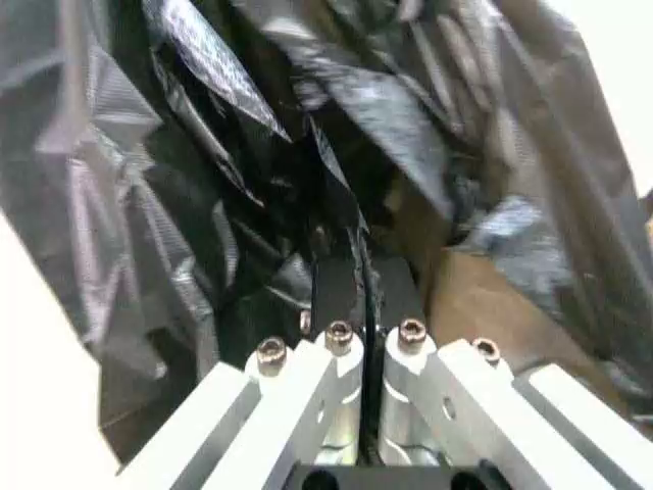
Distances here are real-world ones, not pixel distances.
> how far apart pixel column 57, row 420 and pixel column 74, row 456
Approx. 3.0 centimetres
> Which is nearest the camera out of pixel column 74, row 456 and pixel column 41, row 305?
Pixel column 41, row 305
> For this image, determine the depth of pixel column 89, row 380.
Approx. 26.4 centimetres
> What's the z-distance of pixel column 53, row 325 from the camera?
Approx. 24.4 centimetres
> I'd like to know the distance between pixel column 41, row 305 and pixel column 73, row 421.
Approx. 8.0 centimetres
